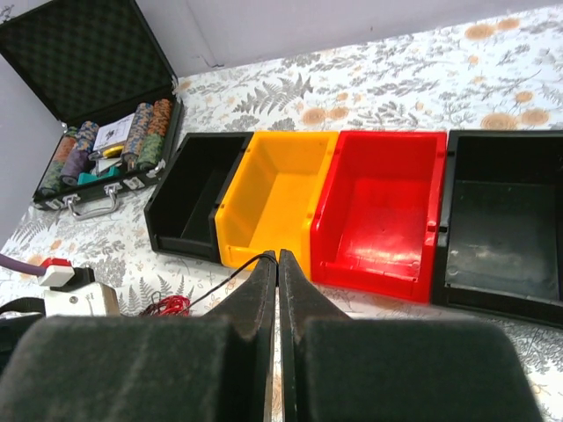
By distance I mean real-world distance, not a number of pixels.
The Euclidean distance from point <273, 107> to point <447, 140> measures 13 in.
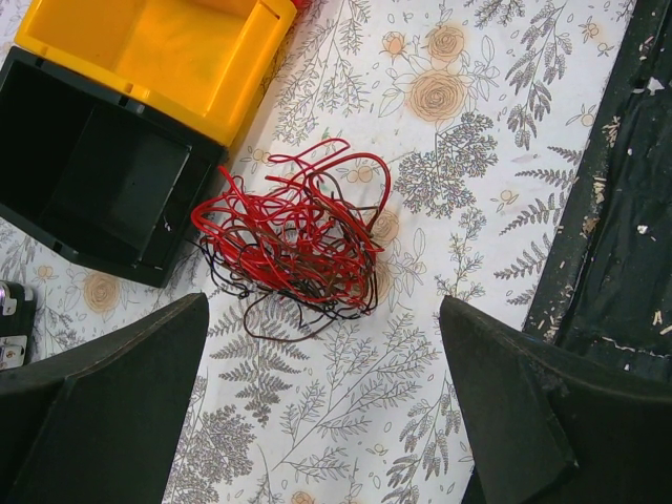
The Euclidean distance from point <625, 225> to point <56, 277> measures 18 in.
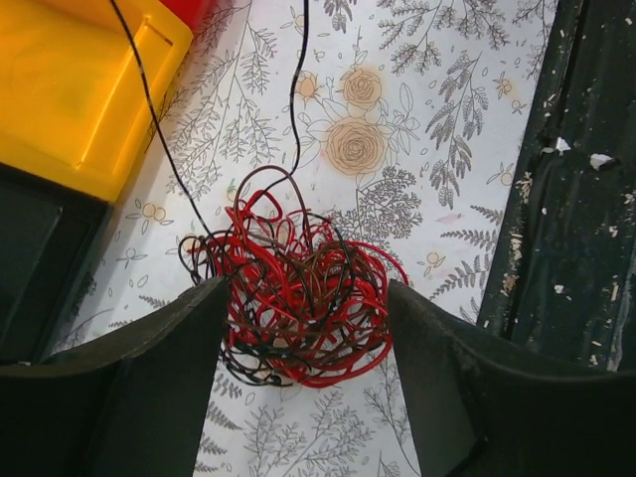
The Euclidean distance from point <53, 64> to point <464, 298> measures 13 in.
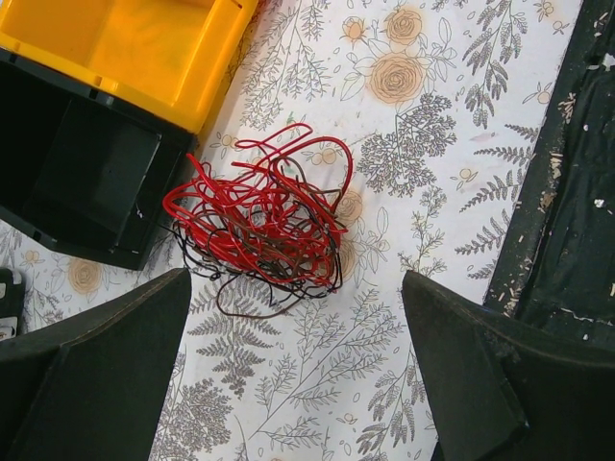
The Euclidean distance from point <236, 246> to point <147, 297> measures 5 in.
